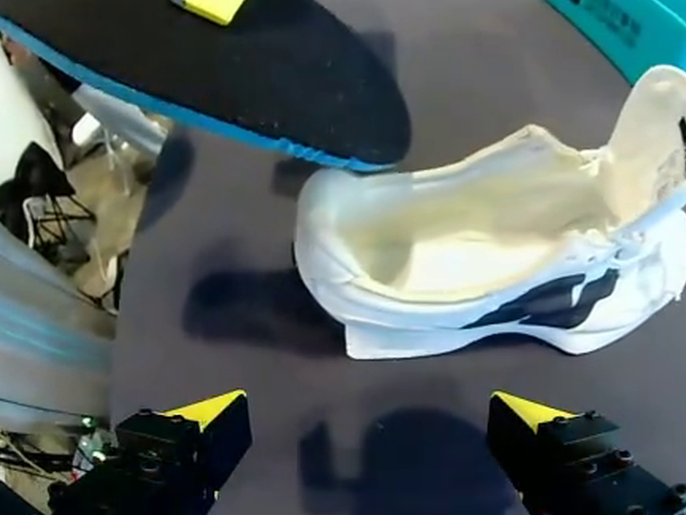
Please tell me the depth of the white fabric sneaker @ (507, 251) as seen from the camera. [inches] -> Roughly 8.0 inches
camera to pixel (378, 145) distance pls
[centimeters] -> Roughly 11.1 centimeters
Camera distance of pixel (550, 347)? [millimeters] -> Roughly 190 millimeters
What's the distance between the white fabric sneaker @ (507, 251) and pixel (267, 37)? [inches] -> Roughly 7.4 inches
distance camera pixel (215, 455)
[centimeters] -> Roughly 7.4 centimeters
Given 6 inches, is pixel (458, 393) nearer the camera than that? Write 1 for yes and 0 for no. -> 0
